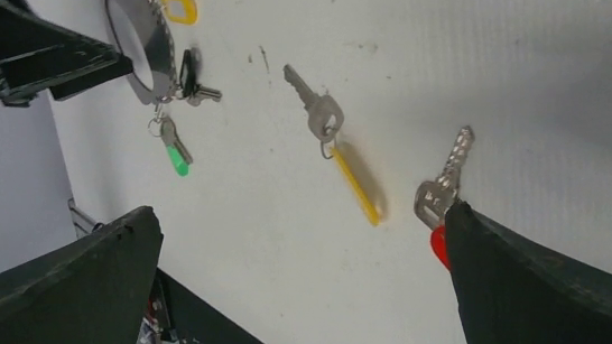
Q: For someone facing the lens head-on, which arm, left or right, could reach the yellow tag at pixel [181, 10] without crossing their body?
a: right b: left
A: a
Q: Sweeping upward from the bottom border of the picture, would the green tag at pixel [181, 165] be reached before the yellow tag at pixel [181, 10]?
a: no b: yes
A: b
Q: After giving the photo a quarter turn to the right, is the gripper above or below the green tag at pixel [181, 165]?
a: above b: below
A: b
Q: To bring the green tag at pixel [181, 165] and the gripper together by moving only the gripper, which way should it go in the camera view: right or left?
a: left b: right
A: a
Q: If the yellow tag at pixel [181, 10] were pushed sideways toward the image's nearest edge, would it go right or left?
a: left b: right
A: a
